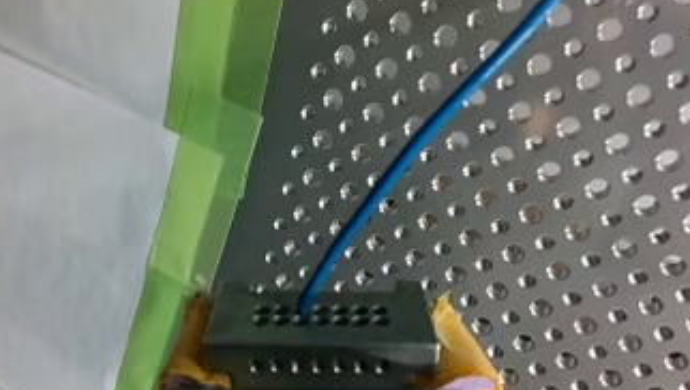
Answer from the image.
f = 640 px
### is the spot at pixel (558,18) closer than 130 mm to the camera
No

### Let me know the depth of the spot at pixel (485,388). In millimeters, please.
The depth is 118 mm.

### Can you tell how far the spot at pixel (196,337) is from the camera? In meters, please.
Maybe 0.122 m.

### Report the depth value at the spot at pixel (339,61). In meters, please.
Estimated at 0.295 m.

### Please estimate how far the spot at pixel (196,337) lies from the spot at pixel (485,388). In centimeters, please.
My estimate is 5.5 cm.

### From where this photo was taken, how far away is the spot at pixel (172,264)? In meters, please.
The depth is 0.354 m.

